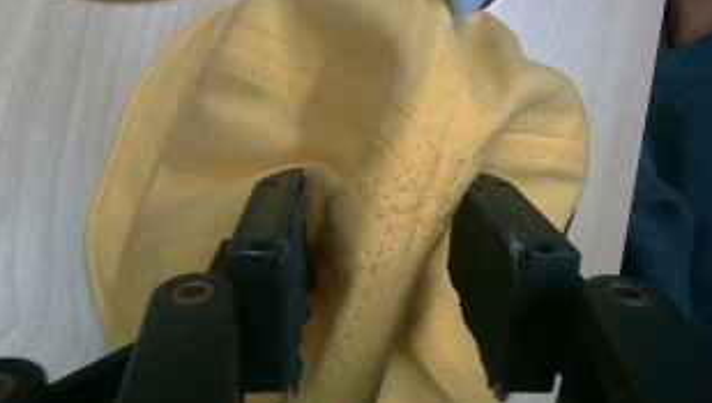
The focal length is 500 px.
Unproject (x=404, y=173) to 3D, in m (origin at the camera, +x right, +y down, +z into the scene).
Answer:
(0.008, -0.004, 0.080)

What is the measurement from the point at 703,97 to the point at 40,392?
11.06 inches

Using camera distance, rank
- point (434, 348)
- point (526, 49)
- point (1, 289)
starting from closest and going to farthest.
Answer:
point (434, 348)
point (1, 289)
point (526, 49)

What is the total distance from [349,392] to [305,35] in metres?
0.07

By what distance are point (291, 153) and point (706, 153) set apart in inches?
8.76

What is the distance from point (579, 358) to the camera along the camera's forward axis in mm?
72

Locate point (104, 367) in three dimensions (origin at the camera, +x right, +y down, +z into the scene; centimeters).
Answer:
(-3.4, 2.3, 6.6)

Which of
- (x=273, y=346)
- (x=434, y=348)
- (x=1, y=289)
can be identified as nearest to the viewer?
(x=273, y=346)

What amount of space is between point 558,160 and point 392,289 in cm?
5.0

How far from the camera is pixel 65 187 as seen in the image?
0.20 m

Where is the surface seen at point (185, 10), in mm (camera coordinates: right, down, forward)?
(-73, -82, 210)

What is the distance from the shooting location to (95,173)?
0.20 metres

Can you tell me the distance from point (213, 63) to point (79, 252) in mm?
119

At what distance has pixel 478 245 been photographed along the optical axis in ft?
0.29

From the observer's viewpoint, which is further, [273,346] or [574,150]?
[574,150]

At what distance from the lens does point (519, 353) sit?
0.255 feet

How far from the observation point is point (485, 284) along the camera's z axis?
0.08 m

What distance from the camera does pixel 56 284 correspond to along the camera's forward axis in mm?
194

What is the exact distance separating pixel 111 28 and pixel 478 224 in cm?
18.7

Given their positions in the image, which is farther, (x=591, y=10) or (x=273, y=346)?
(x=591, y=10)

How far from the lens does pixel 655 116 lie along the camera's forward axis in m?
0.25

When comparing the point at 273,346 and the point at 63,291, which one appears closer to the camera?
the point at 273,346

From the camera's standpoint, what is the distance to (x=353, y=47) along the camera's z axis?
95mm
